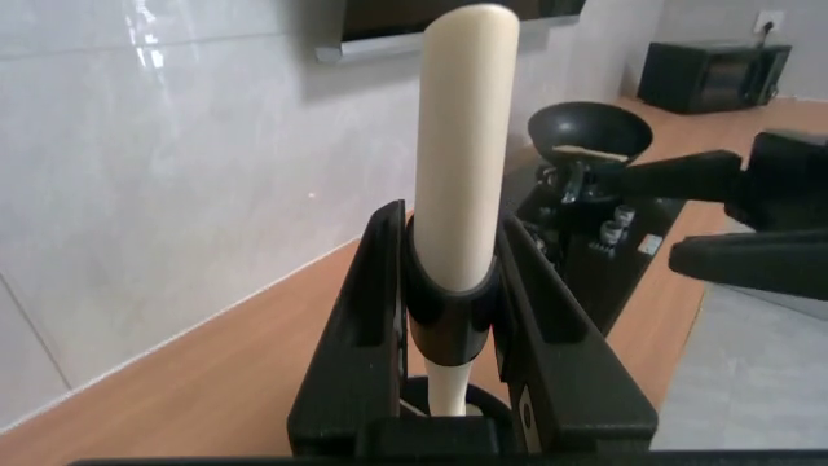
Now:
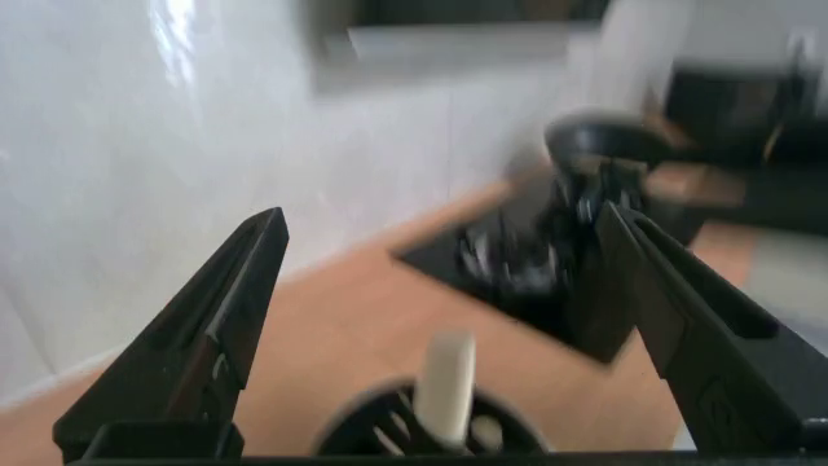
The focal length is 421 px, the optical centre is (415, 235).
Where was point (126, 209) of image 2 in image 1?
[128, 224]
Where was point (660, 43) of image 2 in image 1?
[637, 24]
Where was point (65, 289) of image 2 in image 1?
[74, 307]
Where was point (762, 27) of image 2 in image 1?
[735, 6]
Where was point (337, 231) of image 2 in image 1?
[332, 229]
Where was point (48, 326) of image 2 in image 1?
[60, 344]
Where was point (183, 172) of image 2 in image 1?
[181, 185]
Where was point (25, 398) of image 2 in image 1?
[43, 414]
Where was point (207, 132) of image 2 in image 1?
[203, 143]
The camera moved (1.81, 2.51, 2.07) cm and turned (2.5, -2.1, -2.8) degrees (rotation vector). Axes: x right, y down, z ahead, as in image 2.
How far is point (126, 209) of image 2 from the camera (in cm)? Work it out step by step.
Match in image 1: (128, 224)
Lens distortion: small
Corrected for the turn = (128, 224) rotated by (-2.5, 2.1, 2.8) degrees = (151, 229)
Parallax in x = 151 - 126 = 25 px
Pixels from centre = 151 - 415 = -264 px
Depth = (focal length * move right - pixels from centre * move ahead) / parallax = (421 * 1.81 - (-264) * 2.07) / 25 = (762.01 - (-546.48)) / 25 = 1308.49 / 25 = 52.3 cm
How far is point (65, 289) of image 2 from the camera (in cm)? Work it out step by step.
Match in image 1: (74, 307)
Lens distortion: too large to triangulate
Depth: about 50.3 cm
